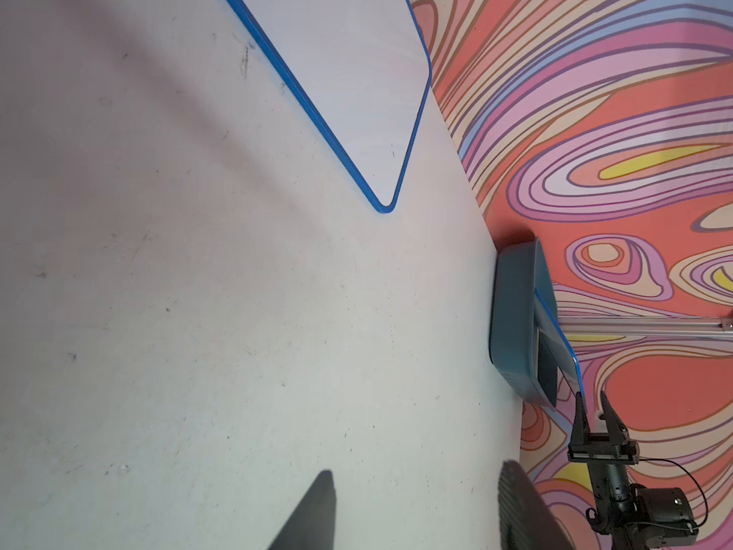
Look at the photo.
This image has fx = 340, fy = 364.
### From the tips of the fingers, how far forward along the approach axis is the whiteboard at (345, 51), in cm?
24.5 cm

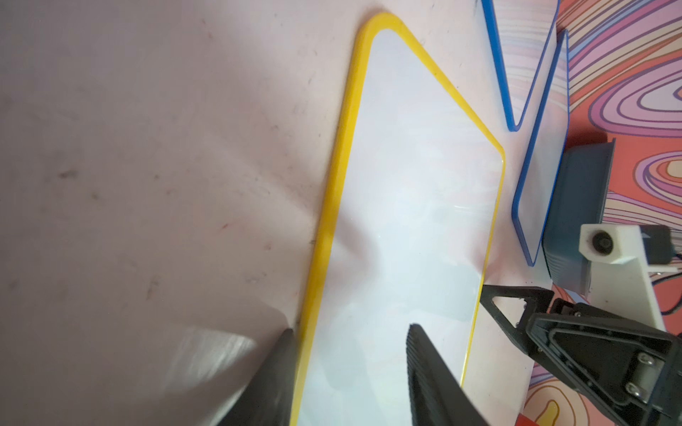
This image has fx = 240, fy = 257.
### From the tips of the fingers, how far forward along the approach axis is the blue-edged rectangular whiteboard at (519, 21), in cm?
20.8 cm

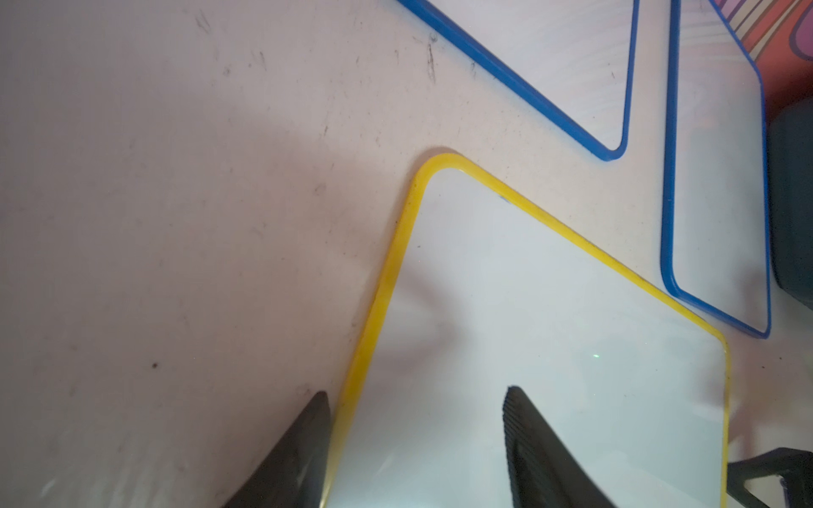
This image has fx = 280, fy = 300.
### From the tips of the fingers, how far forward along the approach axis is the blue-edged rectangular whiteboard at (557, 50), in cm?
13.9 cm

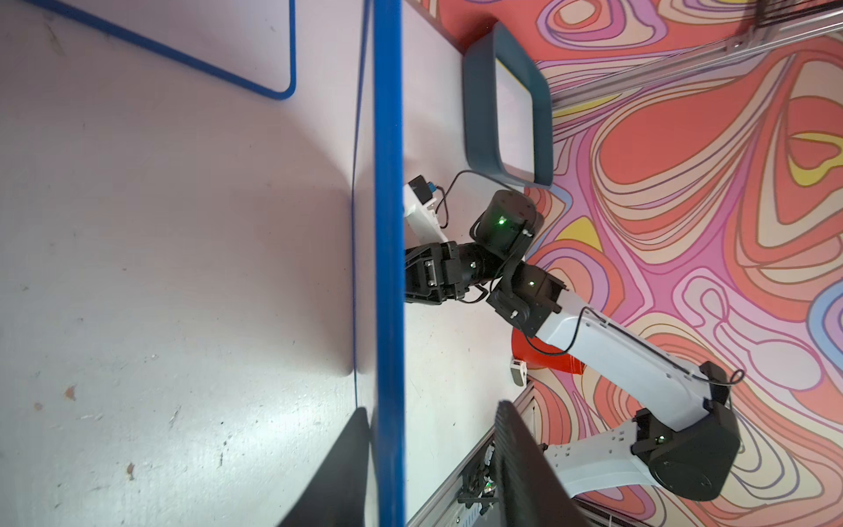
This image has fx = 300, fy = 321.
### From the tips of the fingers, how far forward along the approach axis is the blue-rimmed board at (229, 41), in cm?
23.2 cm

